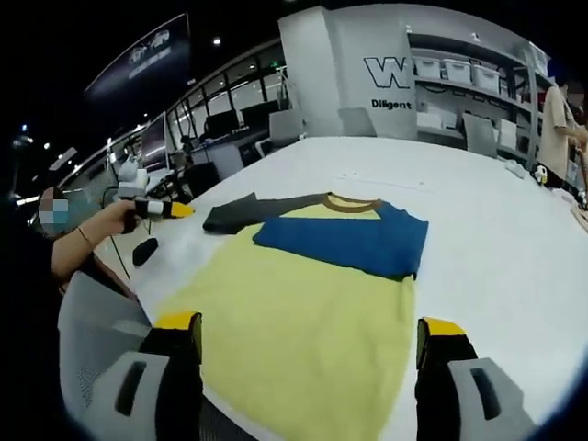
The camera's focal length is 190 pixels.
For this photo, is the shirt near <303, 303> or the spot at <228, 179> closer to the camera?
the shirt near <303, 303>
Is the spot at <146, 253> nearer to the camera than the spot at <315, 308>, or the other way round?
the spot at <315, 308>
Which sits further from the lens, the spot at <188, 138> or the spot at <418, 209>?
the spot at <188, 138>
